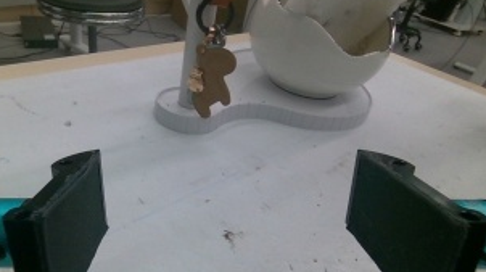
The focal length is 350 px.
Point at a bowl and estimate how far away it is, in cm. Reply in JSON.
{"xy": [322, 47], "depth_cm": 29.2}
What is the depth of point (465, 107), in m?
0.436
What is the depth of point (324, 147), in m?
0.303
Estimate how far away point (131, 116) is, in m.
0.295
